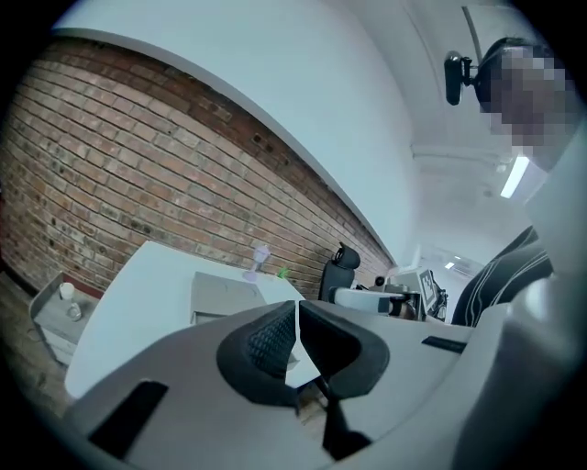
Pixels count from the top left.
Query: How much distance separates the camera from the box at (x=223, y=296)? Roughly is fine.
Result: 0.36 metres
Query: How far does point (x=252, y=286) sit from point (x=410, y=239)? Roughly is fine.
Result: 3.33 metres
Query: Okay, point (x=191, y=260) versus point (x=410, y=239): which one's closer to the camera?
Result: Point (x=191, y=260)
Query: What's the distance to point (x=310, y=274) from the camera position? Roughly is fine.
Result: 1.08 metres
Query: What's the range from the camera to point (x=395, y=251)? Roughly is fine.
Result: 1.97 metres
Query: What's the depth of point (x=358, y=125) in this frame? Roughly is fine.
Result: 0.71 metres
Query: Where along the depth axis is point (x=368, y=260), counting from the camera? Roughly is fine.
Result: 1.70 metres
